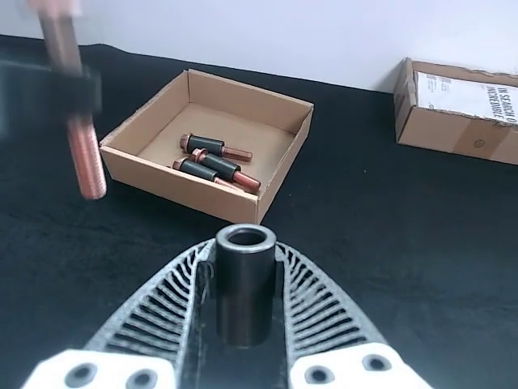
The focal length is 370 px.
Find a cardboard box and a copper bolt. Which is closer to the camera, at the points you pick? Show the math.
Cardboard box: pixel (261, 121), depth ~ 42.6 cm
Copper bolt: pixel (189, 142), depth ~ 38.0 cm
Depths: 38.0 < 42.6
Answer: copper bolt
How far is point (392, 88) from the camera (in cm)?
49.3
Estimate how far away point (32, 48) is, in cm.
52.1
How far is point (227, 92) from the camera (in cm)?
42.2
